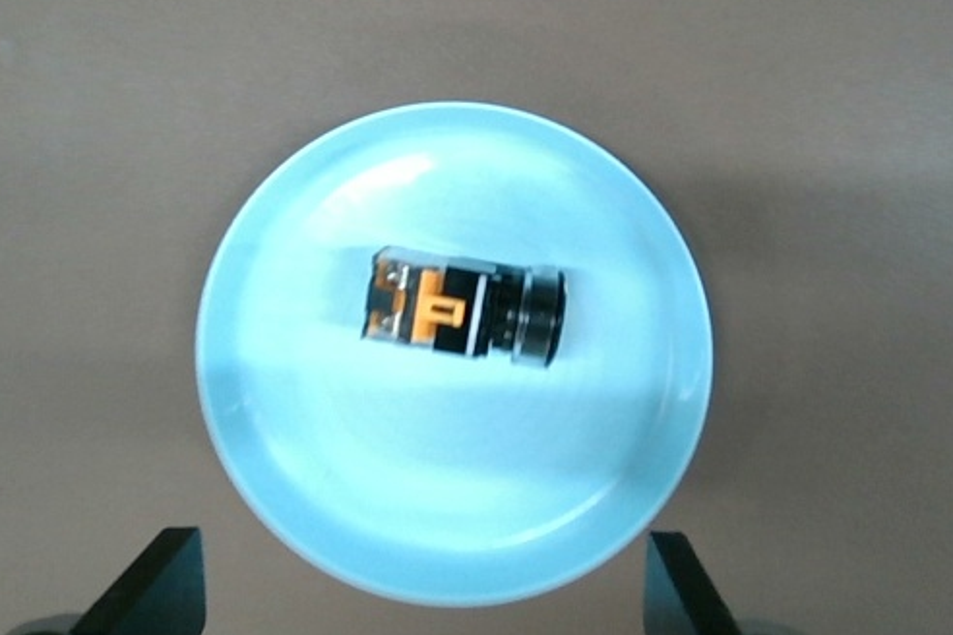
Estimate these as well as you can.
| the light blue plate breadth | 19cm |
